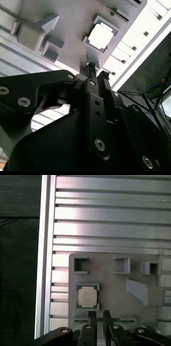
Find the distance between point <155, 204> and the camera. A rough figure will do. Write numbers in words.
Thirty-five centimetres
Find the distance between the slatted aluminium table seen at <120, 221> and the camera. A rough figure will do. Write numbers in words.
Thirty-five centimetres
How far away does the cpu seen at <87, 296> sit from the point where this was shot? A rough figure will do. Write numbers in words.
Thirty-three centimetres
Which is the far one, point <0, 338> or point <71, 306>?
Point <0, 338>
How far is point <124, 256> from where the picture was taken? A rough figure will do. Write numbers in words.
Thirty-one centimetres
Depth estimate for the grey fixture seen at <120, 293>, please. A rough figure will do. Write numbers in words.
Thirty-four centimetres
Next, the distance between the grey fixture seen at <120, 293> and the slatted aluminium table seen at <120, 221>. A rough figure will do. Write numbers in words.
Eighteen centimetres
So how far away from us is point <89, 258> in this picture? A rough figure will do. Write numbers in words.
Thirty-five centimetres
